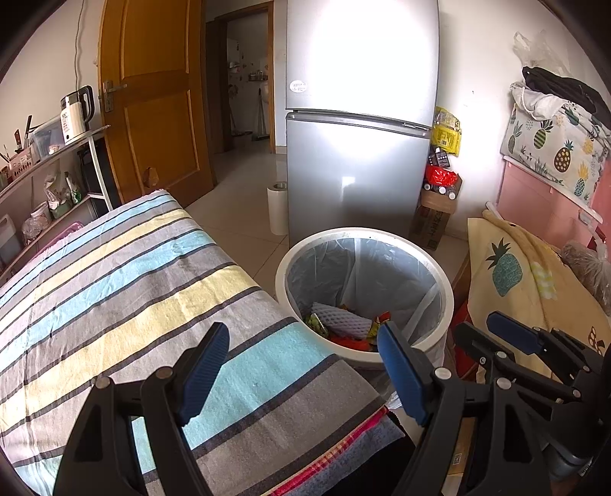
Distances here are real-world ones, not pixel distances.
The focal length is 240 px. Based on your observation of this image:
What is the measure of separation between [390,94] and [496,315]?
659 millimetres

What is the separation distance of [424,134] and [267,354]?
719mm

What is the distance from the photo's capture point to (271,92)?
6.731ft

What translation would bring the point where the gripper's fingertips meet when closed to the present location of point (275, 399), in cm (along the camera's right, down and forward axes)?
(-1.8, 6.1, 1.3)

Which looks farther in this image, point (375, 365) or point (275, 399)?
point (375, 365)

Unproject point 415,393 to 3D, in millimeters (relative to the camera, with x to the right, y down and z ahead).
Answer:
(39, 45, 65)

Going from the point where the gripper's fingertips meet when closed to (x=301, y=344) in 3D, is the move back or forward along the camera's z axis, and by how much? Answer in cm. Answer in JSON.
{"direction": "forward", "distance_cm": 5.0}

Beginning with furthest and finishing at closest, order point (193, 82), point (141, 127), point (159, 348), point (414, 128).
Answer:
point (193, 82) > point (141, 127) > point (414, 128) > point (159, 348)

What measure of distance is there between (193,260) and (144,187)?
1.238 meters

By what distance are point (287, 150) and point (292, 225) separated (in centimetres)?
31.7

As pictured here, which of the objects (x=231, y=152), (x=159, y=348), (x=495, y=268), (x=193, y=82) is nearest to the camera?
(x=159, y=348)

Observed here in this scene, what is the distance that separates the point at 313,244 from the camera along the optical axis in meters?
0.367

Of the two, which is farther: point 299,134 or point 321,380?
point 299,134

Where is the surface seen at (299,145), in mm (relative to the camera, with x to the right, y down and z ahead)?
(-9, -397, 732)

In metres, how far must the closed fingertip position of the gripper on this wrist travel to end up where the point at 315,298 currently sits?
0.300

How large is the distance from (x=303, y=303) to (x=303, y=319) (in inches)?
1.16

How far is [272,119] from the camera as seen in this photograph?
2.270 meters

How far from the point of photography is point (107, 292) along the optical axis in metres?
0.214

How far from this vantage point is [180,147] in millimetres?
1258

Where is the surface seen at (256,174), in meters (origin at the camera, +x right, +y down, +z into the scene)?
(-0.403, -0.775, 1.954)

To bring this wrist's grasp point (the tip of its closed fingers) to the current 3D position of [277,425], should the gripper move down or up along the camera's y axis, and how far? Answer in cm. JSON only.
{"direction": "down", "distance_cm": 7.3}

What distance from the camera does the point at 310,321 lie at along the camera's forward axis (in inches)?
14.71

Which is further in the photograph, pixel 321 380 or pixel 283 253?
pixel 283 253

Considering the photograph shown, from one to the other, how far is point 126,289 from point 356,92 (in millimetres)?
733

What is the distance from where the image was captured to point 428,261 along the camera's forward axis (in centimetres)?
32.3

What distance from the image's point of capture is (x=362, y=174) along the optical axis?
708mm

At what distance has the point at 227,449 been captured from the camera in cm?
11.1
